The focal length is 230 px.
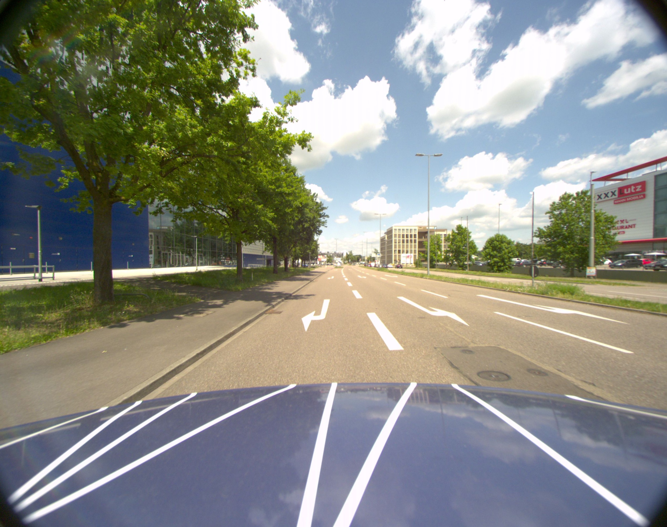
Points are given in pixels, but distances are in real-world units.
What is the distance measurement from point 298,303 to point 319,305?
1143 mm

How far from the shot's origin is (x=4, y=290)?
1046 cm

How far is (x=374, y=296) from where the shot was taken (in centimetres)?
1185

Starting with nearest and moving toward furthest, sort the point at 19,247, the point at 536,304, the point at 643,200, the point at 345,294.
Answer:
the point at 536,304 < the point at 345,294 < the point at 19,247 < the point at 643,200

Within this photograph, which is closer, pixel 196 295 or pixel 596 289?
pixel 196 295

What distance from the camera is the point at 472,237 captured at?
170 feet

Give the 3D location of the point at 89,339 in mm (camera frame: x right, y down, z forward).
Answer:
(-5240, 1559, 5005)

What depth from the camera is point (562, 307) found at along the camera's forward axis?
310 inches

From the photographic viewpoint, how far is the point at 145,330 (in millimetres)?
5722

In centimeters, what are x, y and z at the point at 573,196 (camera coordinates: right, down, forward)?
(2761, -802, 2710)

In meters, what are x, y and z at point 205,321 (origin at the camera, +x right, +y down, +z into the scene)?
(-3.67, 1.58, 6.67)

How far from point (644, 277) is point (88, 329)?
44047 millimetres

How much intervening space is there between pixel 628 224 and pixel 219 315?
110m

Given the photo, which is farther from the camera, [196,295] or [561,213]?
[561,213]

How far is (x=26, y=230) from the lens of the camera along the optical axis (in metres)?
17.9

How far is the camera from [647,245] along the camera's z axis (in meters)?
65.0

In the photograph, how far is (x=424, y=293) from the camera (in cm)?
1244

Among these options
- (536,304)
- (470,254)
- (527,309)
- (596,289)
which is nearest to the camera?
(527,309)

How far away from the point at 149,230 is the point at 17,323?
29778mm

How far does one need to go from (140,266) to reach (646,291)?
46.3 m

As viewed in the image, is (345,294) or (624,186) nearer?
(345,294)

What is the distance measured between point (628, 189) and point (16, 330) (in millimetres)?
115580

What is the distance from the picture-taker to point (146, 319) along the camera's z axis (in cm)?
673
